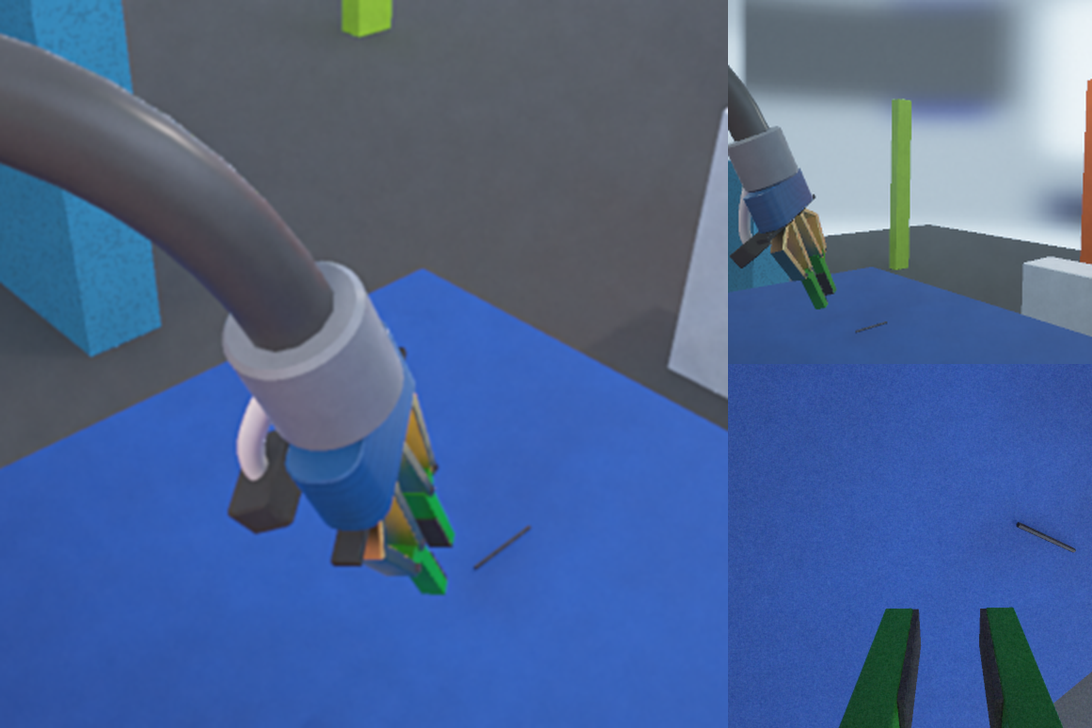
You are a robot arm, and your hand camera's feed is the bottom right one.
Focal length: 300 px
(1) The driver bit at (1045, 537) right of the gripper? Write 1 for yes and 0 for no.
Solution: 1
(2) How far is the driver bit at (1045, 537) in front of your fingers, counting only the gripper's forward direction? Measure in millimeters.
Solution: 92 mm ahead.
